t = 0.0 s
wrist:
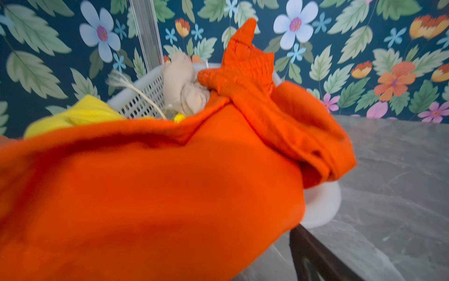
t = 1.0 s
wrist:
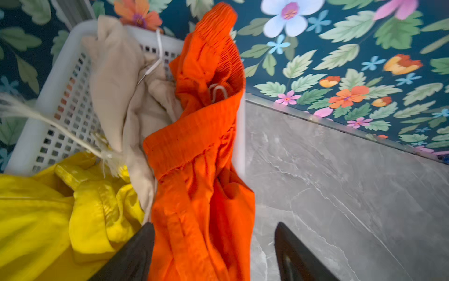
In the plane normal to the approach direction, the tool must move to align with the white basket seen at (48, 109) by 201 mm to the left and 36 mm up.
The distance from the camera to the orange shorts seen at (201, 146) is 199 mm.
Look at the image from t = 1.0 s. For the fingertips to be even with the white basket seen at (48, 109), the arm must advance 128 mm.
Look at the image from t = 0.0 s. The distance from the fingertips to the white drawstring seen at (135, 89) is 255 mm.
